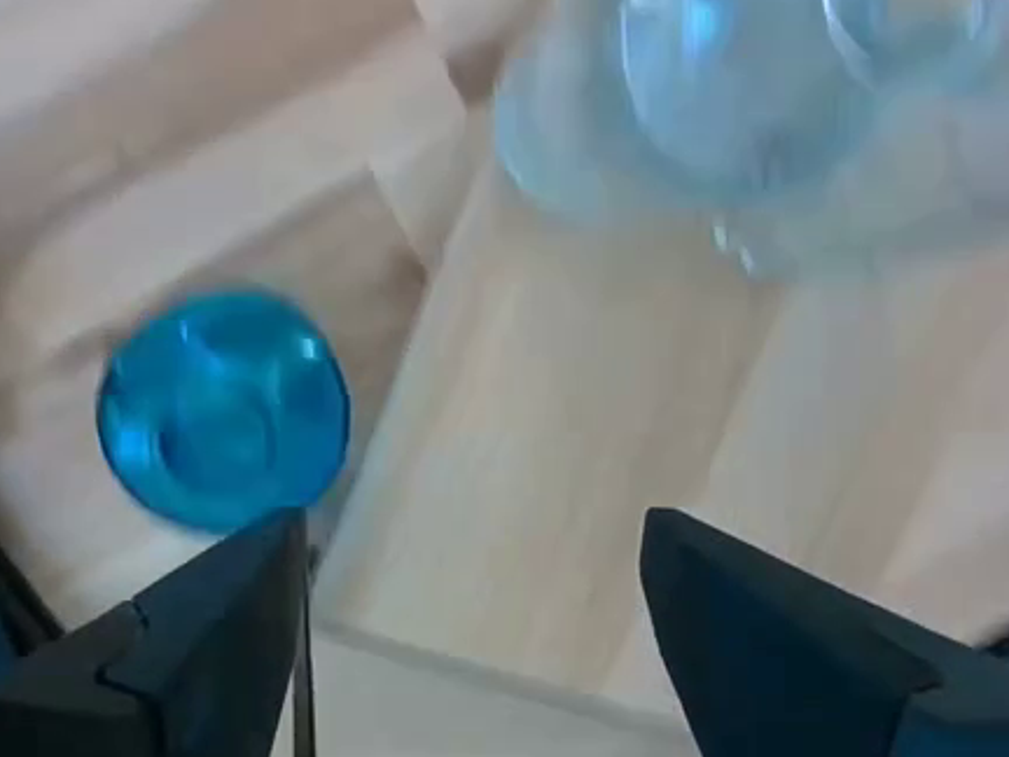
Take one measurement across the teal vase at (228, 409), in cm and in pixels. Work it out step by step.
True size ≈ 6.2 cm
Edge pixels: (103, 455), (340, 368)
Size in the image = √((340 − 103)² + (455 − 368)²) = 252 px
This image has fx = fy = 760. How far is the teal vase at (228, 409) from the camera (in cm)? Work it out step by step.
Depth = focal length × true size / size in the image = 760 × 6.2 / 252 = 18.7 cm
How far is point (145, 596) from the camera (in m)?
0.07
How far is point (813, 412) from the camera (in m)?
0.26
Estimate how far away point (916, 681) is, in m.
0.06
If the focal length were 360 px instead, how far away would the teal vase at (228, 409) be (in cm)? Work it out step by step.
Depth = focal length × true size / size in the image = 360 × 6.2 / 252 = 8.9 cm
